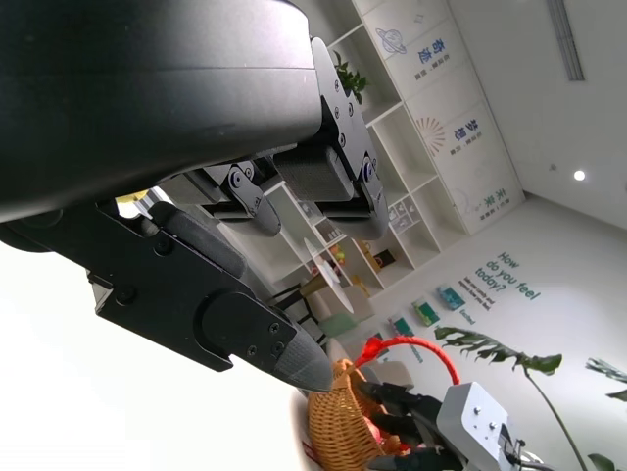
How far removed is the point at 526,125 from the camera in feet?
11.146

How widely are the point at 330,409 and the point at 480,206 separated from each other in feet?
12.984

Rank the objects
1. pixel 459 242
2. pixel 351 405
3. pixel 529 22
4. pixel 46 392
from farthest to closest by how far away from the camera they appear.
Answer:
pixel 459 242, pixel 529 22, pixel 351 405, pixel 46 392

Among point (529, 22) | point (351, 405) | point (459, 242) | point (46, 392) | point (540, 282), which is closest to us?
point (46, 392)

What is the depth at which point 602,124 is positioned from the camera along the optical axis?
268.2 cm

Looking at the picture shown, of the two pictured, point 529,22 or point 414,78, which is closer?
point 529,22

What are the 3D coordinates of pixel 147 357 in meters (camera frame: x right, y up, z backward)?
(-0.149, -0.106, -0.336)

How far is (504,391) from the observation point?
8.870 feet

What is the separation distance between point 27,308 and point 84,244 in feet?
0.768

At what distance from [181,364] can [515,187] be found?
4.316m

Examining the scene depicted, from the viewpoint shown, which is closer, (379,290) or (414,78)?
(414,78)

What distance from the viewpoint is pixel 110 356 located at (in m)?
0.296

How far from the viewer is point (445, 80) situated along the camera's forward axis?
3574 mm

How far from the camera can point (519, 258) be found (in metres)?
3.514

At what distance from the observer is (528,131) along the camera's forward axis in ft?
11.281

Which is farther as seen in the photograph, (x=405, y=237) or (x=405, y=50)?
(x=405, y=237)

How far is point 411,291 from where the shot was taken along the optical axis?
3974 millimetres

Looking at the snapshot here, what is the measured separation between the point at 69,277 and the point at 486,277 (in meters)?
3.714

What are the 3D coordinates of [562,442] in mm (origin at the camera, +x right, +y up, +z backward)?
(1457, -1233, -2295)

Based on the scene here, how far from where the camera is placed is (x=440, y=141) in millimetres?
3768

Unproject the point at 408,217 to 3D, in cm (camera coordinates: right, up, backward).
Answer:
(96.4, 19.6, -419.9)

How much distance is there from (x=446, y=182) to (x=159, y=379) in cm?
391.2

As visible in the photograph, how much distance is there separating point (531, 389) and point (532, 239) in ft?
4.935
